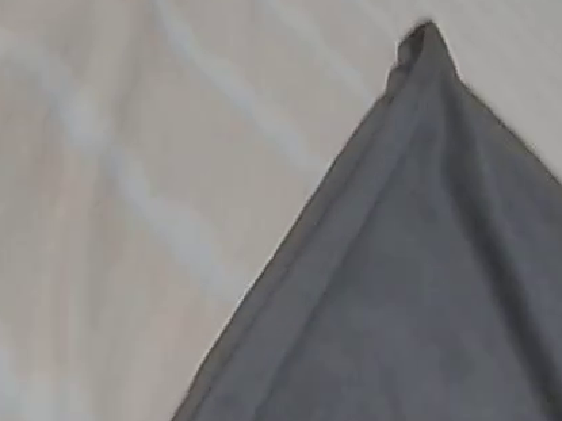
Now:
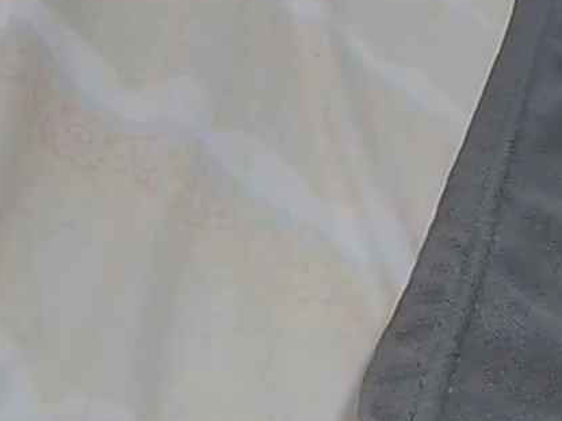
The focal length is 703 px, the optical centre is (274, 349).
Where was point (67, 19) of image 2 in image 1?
out of view
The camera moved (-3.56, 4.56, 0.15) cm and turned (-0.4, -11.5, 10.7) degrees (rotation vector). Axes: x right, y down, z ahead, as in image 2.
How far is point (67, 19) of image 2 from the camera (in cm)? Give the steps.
Match in image 1: out of view, so can't triangulate
Depth ≈ 16.2 cm
